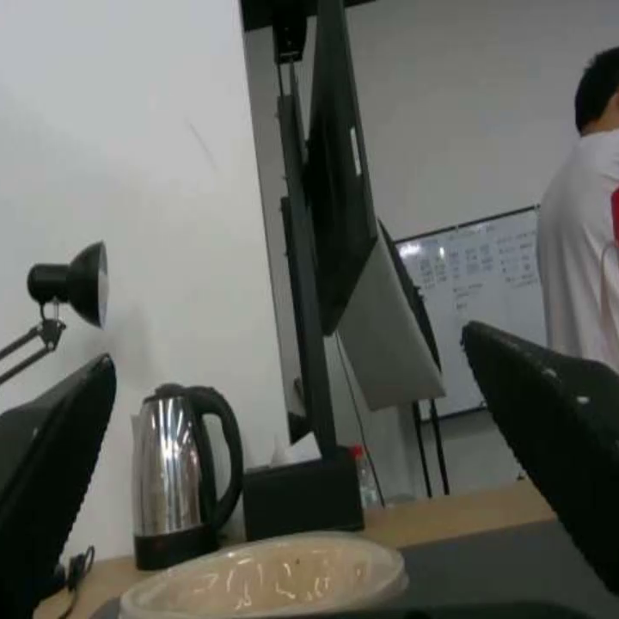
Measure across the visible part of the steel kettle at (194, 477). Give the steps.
Physical size ≈ 19.4 cm
Edges: (132, 477), (242, 477)
Size in the image = 242 − 132 = 110 px
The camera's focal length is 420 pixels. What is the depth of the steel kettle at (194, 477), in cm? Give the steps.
Distance from the camera = focal length × physical size / size in the image = 420 × 19.4 / 110 = 74.1 cm
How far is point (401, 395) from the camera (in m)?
2.000
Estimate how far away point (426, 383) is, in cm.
186.0
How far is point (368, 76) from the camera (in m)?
3.022
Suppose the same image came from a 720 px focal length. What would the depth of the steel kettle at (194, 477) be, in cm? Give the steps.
Distance from the camera = focal length × physical size / size in the image = 720 × 19.4 / 110 = 127.0 cm
